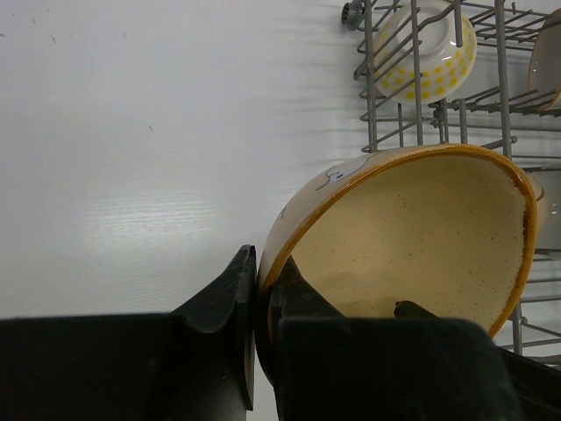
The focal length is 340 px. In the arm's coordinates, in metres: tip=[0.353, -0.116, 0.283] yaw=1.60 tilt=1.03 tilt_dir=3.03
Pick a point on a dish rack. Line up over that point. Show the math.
Dish rack: pixel (501, 22)
Going straight down, the gripper lands at: (269, 252)
Gap right in the picture ≈ 0.163 m
Gap up in the picture ≈ 0.152 m
Picture right, in the arm's axes = (cos(yaw), sin(yaw)) = (cos(1.60), sin(1.60)) = (-0.029, 1.000)
Picture up, in the arm's axes = (-sin(yaw), cos(yaw)) = (-1.000, -0.029)
Move = gap right × picture right + gap up × picture up = 0.163 × (-0.029, 1.000) + 0.152 × (-1.000, -0.029) = (-0.157, 0.159) m
Target = tip + move = (0.353, -0.116) + (-0.157, 0.159) = (0.196, 0.043) m
Distance to move = √((-0.157)² + 0.159²) = 0.223 m
Lined up before the move (within 0.02 m)? 0.223 ≥ 0.02, so no
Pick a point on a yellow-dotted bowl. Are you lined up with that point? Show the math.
Yellow-dotted bowl: pixel (447, 65)
Going straight down, the gripper lands at: (269, 252)
Gap right in the picture ≈ 0.225 m
Gap up in the picture ≈ 0.204 m
Picture right, in the arm's axes = (cos(yaw), sin(yaw)) = (cos(1.60), sin(1.60)) = (-0.029, 1.000)
Picture up, in the arm's axes = (-sin(yaw), cos(yaw)) = (-1.000, -0.029)
Move = gap right × picture right + gap up × picture up = 0.225 × (-0.029, 1.000) + 0.204 × (-1.000, -0.029) = (-0.211, 0.219) m
Target = tip + move = (0.353, -0.116) + (-0.211, 0.219) = (0.142, 0.103) m
Distance to move = √((-0.211)² + 0.219²) = 0.304 m
Lined up (within 0.02 m)? 0.304 ≥ 0.02, so no
